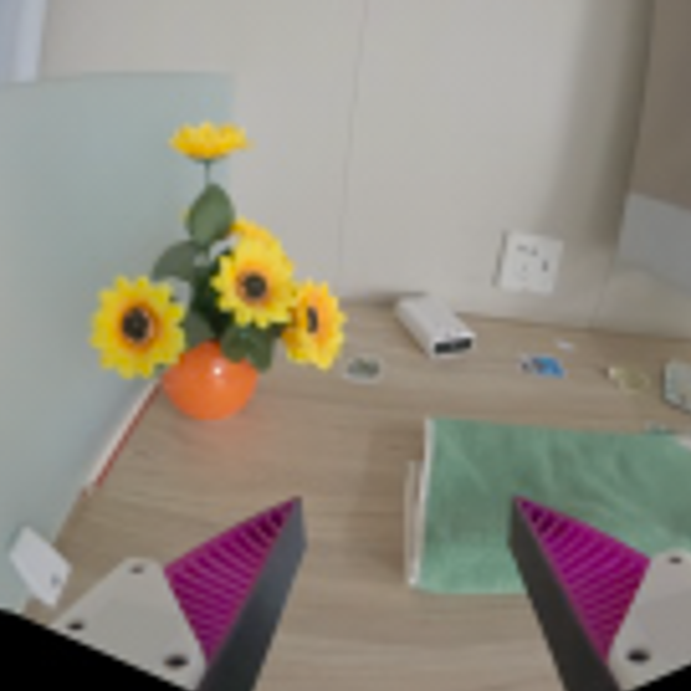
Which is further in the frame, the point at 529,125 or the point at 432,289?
the point at 432,289

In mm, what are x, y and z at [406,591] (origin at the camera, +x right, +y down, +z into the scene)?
(39, 180, 292)

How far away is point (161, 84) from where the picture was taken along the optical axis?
13.97 inches

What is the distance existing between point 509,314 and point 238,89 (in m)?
0.521

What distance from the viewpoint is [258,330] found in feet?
1.243

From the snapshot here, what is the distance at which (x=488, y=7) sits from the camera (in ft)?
1.407

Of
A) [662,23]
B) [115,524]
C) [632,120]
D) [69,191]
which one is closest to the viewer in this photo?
[69,191]

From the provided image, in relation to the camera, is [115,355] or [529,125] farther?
[529,125]

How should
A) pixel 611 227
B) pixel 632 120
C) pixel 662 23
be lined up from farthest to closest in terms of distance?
pixel 611 227 → pixel 632 120 → pixel 662 23

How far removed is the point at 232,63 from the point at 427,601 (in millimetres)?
637

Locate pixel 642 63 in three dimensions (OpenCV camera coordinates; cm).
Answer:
(39.8, -39.9, 42.6)

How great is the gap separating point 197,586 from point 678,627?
0.113 meters

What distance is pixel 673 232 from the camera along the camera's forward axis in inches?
17.04

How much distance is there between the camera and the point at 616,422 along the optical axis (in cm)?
45.7

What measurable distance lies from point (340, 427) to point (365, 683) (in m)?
0.257

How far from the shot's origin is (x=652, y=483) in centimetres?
34.3

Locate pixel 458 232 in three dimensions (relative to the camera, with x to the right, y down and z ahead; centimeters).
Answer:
(15.5, -15.9, 60.3)

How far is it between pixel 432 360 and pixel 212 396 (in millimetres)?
280

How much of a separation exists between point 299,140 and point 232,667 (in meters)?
0.591

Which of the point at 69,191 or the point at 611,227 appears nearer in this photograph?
the point at 69,191

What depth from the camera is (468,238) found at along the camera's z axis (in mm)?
605

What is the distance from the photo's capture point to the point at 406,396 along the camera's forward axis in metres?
0.492

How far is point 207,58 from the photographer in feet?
1.628
